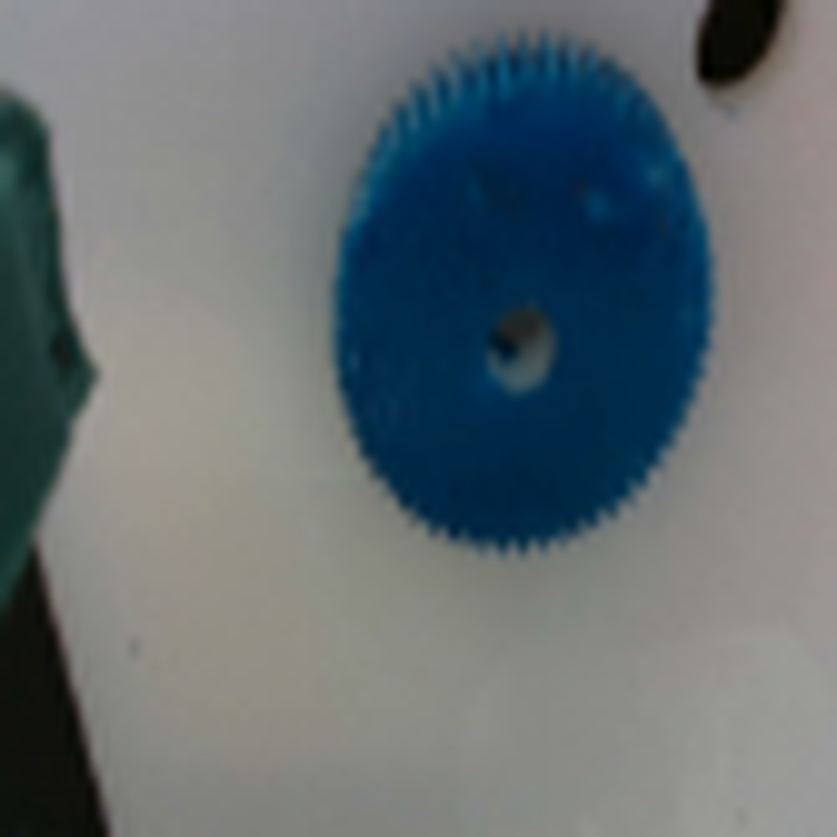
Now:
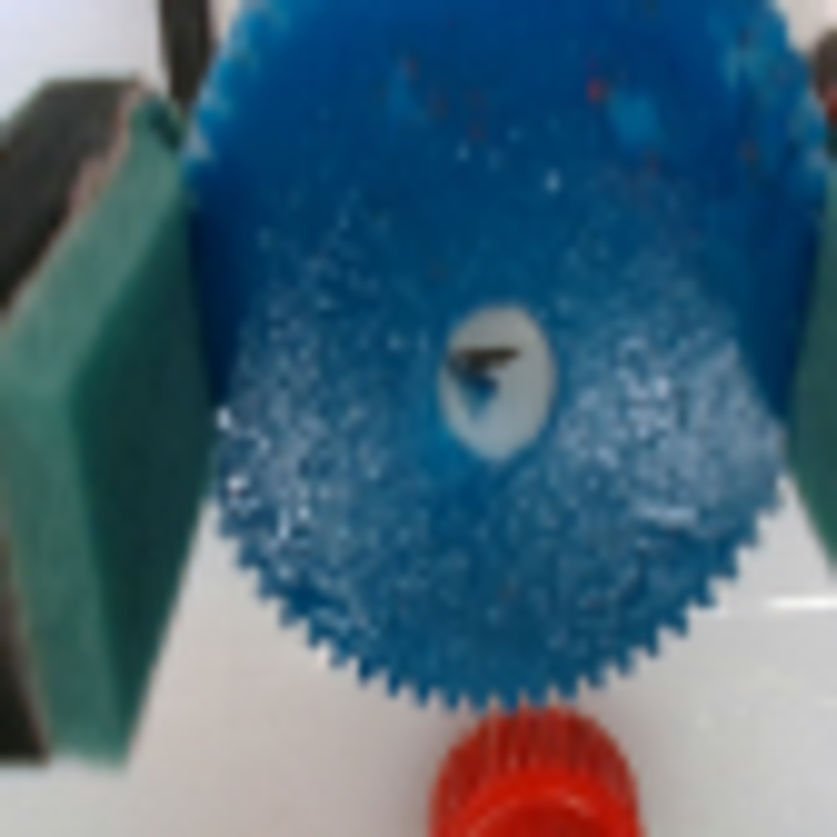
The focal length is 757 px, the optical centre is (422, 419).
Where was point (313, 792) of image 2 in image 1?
out of view
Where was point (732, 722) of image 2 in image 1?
out of view
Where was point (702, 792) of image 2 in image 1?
out of view
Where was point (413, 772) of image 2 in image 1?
out of view
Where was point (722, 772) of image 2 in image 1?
out of view
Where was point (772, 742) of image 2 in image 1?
out of view
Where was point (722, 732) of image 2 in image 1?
out of view
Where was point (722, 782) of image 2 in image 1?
out of view
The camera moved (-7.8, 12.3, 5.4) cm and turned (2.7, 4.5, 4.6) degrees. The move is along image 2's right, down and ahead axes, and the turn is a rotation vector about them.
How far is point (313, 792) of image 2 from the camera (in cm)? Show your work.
In image 1: out of view, so can't triangulate
Depth: about 37.7 cm
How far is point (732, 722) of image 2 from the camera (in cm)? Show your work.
In image 1: out of view, so can't triangulate
Depth: about 37.2 cm
